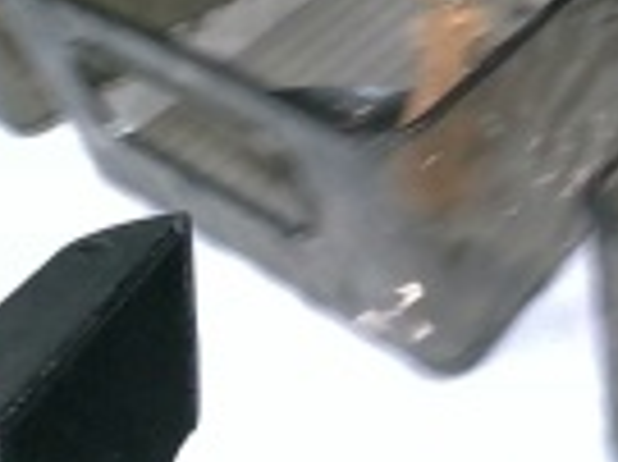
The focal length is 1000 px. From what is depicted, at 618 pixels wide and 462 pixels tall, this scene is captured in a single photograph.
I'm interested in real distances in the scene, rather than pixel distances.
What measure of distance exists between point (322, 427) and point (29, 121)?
0.166m

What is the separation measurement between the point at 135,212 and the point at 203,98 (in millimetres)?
87

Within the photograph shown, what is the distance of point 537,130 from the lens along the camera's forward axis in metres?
0.210

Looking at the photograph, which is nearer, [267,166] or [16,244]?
[267,166]

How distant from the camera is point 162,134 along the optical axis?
0.858 ft

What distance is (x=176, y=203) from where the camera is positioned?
0.280 metres

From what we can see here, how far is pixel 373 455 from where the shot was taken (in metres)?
0.223

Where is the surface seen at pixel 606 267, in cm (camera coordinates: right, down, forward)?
(5.0, 0.6, 16.1)

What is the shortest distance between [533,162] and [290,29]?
157 mm

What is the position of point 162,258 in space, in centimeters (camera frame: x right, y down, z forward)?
(-1.2, 0.2, 9.0)

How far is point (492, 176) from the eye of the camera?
20.4 centimetres

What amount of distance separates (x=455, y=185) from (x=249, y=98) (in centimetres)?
4.6

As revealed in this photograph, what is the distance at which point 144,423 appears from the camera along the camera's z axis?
0.086 metres

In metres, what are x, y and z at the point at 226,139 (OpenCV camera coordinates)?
(-0.018, -0.021, 0.236)

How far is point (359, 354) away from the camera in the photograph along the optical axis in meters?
0.244

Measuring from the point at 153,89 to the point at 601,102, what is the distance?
10.8cm

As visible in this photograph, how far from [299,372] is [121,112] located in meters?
0.084

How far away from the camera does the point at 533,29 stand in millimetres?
193

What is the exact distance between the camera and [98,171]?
1.049 feet
